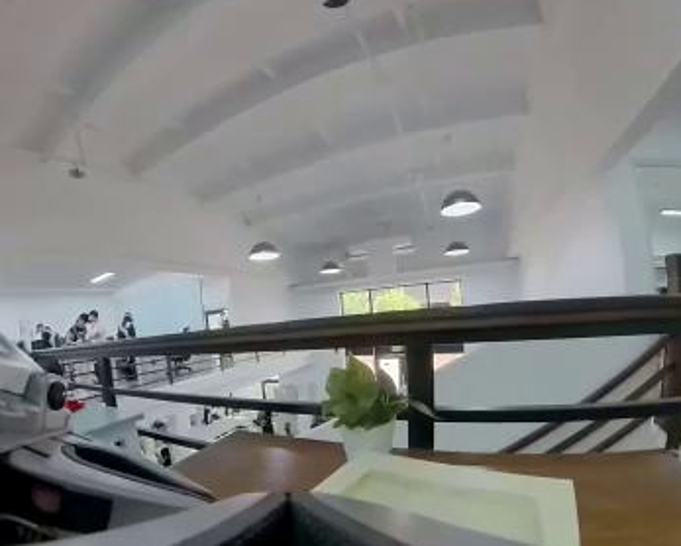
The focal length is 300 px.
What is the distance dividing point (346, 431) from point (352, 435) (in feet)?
0.046

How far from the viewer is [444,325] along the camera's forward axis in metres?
0.596

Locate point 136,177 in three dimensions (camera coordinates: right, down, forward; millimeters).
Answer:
(-3026, -1625, 3999)

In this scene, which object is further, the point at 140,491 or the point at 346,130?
the point at 346,130

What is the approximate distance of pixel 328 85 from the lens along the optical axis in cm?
327.2

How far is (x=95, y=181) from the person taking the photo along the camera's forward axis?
3.517 meters

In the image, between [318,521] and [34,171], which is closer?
[318,521]

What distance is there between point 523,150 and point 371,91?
2444 millimetres

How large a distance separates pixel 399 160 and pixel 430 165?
1.762 feet

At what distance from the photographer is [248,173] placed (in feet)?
14.945

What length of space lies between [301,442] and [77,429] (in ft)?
2.331

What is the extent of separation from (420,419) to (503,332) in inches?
9.78

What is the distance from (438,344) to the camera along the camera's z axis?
0.618 m

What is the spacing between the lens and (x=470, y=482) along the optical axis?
0.322 meters

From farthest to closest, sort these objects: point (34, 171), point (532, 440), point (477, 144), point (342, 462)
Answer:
point (477, 144) → point (34, 171) → point (532, 440) → point (342, 462)

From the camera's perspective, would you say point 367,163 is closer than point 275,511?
No

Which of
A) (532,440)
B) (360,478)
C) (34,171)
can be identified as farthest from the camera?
(34,171)

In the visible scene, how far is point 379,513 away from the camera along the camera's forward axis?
0.072 m

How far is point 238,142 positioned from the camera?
388.4cm

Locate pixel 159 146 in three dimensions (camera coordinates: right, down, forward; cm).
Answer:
(-227.7, -179.3, 351.4)

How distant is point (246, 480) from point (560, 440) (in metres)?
2.029

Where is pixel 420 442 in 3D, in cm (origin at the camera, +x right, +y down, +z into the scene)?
(19.0, 36.2, 58.5)

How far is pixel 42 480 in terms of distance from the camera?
2.50 inches
